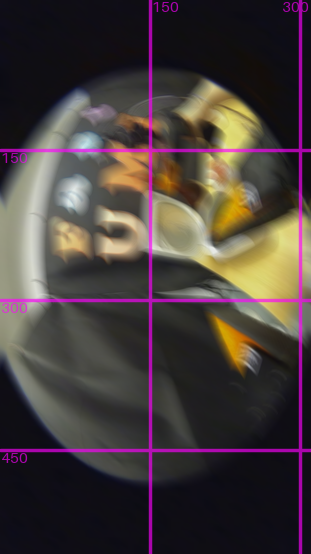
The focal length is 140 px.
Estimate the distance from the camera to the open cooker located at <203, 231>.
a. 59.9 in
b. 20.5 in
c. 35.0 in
b. 20.5 in
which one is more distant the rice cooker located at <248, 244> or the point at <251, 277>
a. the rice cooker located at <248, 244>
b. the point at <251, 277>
b. the point at <251, 277>
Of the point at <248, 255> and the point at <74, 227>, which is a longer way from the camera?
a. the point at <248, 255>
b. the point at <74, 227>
b. the point at <74, 227>
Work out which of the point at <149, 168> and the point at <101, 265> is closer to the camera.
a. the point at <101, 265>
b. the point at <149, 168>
b. the point at <149, 168>
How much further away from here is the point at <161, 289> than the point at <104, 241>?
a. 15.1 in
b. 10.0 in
b. 10.0 in
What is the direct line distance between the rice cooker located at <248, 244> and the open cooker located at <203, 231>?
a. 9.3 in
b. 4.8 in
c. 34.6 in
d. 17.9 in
a. 9.3 in
